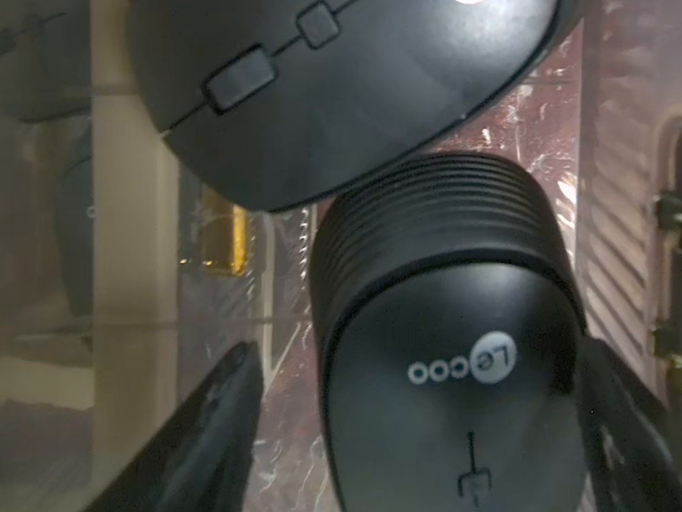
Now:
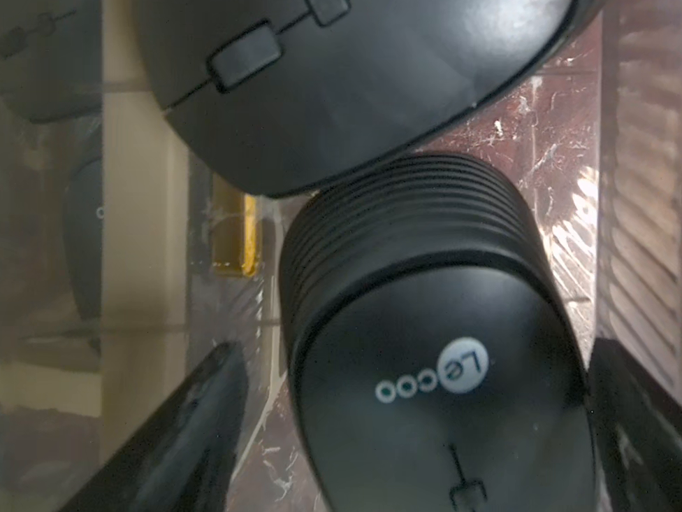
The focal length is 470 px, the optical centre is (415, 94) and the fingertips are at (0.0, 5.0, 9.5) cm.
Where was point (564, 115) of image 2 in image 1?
[553, 125]
